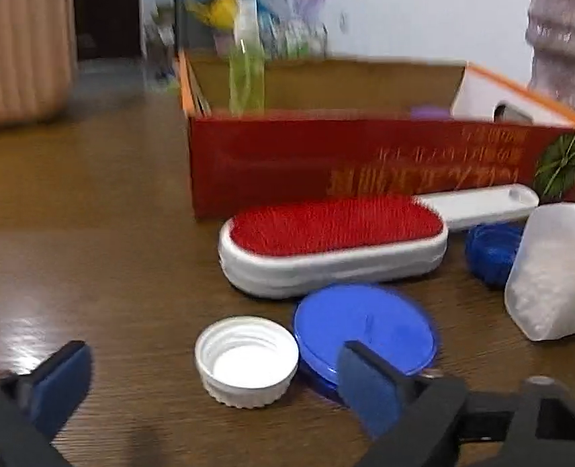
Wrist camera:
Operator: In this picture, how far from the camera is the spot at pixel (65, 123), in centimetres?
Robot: 48.2 cm
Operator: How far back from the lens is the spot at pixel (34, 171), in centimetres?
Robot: 37.8 cm
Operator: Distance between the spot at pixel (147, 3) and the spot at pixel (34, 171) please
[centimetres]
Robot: 452.9 cm
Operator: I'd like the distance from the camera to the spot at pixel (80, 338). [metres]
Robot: 0.216 m
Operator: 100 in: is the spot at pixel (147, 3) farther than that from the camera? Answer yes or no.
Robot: yes
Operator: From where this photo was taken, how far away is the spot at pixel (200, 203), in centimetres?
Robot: 31.2 cm
